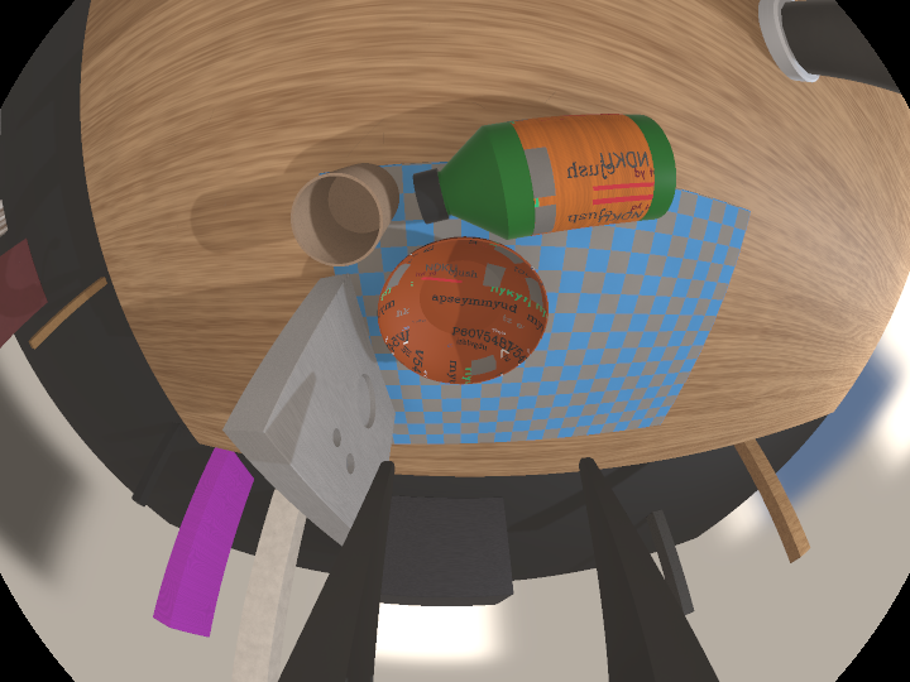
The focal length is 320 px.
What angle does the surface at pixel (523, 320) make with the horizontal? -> 44°.
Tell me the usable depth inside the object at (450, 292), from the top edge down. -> 3.0 centimeters.
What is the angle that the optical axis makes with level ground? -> 54°.
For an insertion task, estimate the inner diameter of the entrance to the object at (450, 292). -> 11.4 centimeters.
